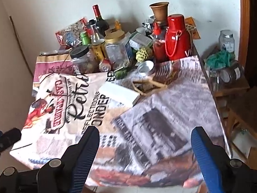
<question>How wide is the white box located at (x=118, y=93), for grasping purposes? Report lengths in centimetres. Leave out the unit.</question>
<answer>5.8</answer>
<question>Calculate the distance from the table located at (x=127, y=123) to the husk scraps located at (x=148, y=83). Report lengths in centimetres. Leave out the unit.</question>
<answer>16.1</answer>
